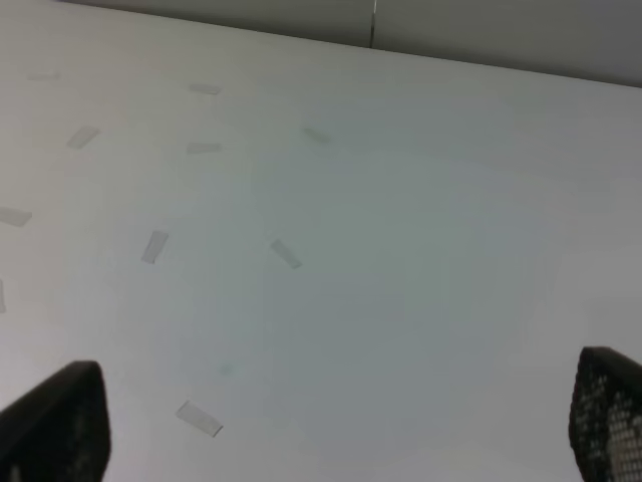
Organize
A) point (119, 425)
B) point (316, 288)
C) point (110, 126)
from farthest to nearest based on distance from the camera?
point (110, 126) → point (316, 288) → point (119, 425)

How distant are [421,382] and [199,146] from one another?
29.6cm

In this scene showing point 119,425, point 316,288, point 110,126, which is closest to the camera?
point 119,425

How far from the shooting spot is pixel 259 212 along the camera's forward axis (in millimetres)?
504

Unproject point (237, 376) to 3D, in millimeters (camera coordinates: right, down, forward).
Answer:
(-55, 87, 403)

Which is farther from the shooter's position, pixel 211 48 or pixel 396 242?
pixel 211 48

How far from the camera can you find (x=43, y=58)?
0.638 metres

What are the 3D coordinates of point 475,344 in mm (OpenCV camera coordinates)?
(110, 70, 426)

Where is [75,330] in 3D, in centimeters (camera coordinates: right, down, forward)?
(-16.8, 5.9, 42.2)

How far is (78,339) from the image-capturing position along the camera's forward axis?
1.368 ft

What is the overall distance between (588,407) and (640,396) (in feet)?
0.057

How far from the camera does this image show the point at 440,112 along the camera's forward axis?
1.979 feet

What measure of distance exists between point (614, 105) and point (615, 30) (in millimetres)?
78

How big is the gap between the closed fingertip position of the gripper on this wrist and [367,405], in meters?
0.285

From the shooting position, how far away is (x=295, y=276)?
46.1 centimetres

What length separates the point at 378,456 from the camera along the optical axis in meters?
0.372

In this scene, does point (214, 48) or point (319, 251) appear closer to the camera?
point (319, 251)

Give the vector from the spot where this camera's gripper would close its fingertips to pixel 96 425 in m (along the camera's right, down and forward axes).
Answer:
(-0.046, 0.002, -0.008)

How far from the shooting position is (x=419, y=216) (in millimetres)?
508

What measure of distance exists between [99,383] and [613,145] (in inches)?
22.63

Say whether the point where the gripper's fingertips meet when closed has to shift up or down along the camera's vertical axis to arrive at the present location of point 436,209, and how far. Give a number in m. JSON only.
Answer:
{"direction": "up", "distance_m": 0.061}

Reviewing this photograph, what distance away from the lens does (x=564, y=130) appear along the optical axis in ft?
1.937

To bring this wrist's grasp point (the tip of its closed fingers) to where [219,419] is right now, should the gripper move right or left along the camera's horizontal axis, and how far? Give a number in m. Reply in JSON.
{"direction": "left", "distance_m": 0.068}

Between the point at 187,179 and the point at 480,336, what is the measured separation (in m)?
0.277

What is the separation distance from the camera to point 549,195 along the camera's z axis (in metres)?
0.530

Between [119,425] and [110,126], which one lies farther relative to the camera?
[110,126]

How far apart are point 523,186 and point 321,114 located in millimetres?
202
